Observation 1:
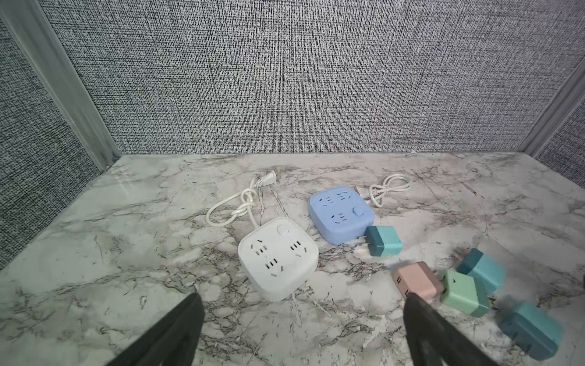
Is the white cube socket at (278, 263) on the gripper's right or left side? left
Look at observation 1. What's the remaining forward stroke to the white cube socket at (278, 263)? 5.6 inches
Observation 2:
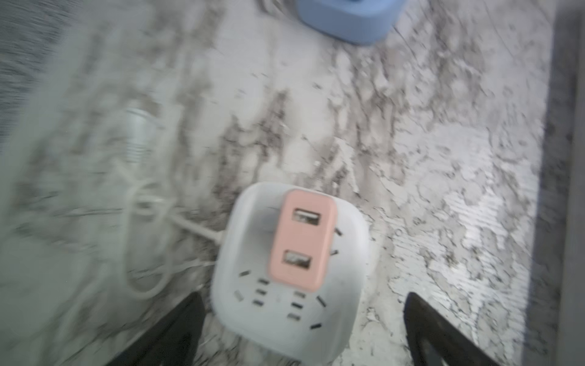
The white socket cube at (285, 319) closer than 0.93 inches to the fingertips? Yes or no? no
